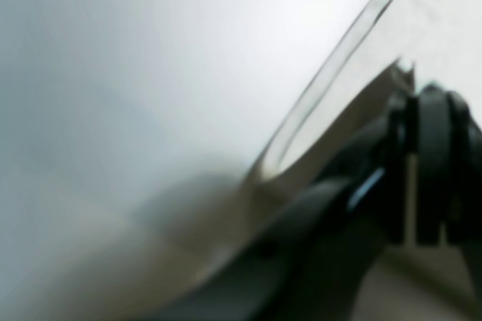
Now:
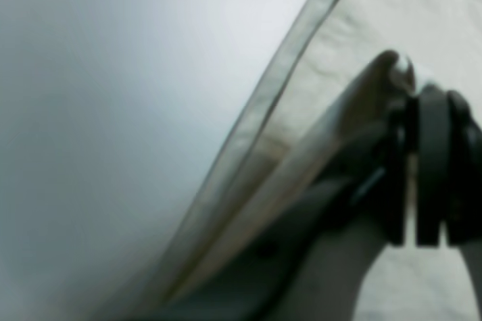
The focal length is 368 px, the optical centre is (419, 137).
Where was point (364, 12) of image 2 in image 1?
out of view
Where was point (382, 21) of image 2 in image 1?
out of view
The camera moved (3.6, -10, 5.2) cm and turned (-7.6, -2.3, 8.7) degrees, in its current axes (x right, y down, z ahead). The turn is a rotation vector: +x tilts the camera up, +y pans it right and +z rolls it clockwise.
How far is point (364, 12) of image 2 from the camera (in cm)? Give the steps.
Match in image 1: out of view, so can't triangulate
Depth ≈ 21.3 cm
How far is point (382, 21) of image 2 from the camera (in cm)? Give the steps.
Match in image 1: out of view, so can't triangulate
Depth ≈ 22.0 cm
